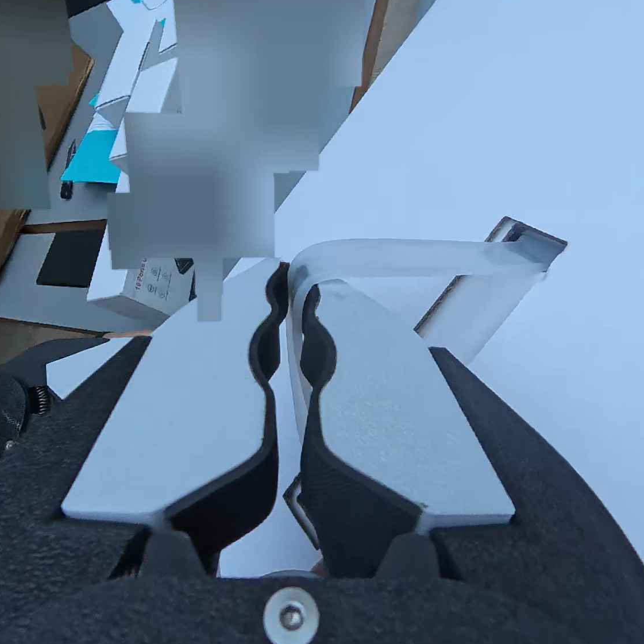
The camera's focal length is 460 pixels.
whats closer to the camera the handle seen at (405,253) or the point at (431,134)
the handle seen at (405,253)
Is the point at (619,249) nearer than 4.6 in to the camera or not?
no
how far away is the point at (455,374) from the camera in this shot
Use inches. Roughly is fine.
3 in
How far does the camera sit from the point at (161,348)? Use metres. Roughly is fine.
0.09 m
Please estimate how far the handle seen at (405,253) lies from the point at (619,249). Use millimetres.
86 mm
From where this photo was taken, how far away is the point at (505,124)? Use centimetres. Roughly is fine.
21 cm
